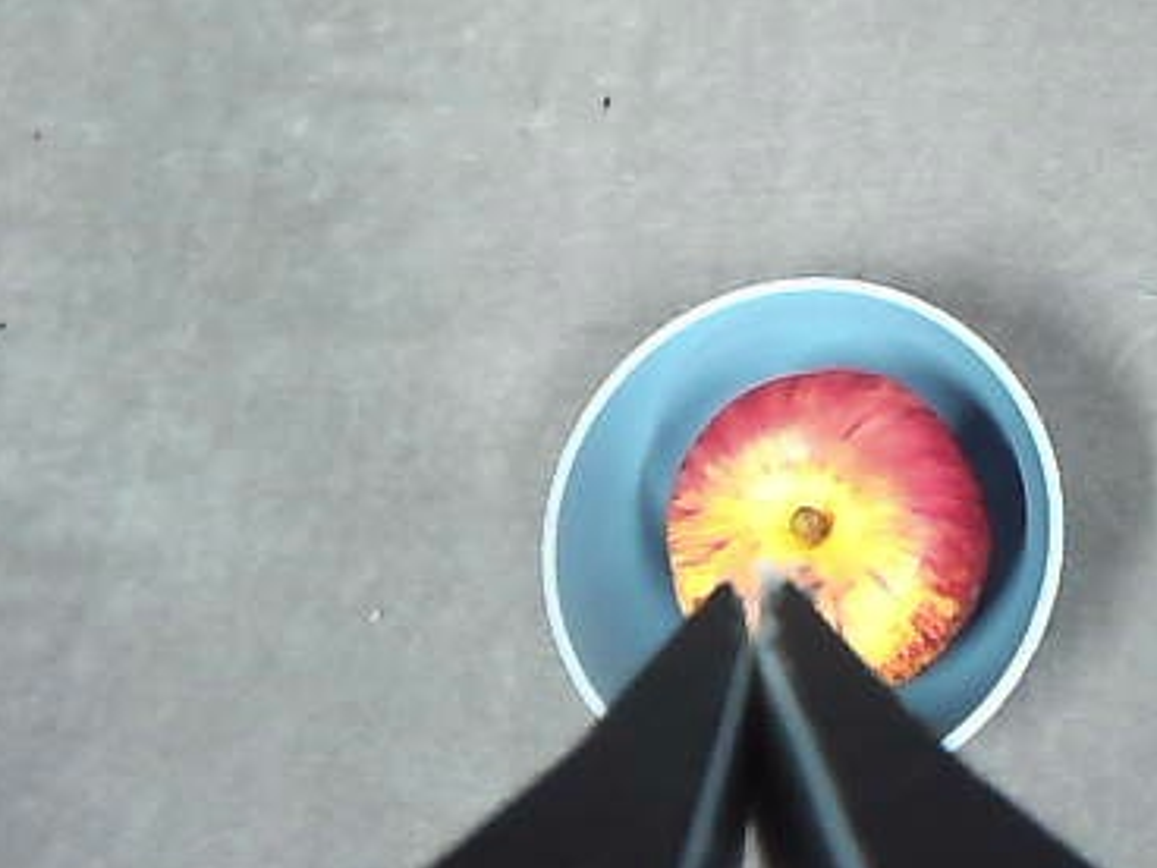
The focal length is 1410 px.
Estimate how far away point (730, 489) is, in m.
0.315
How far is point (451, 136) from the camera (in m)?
0.453
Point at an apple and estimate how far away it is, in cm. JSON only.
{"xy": [822, 482], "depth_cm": 30.9}
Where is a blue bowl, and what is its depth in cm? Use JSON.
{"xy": [614, 608], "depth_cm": 33.9}
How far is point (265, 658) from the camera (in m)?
0.406
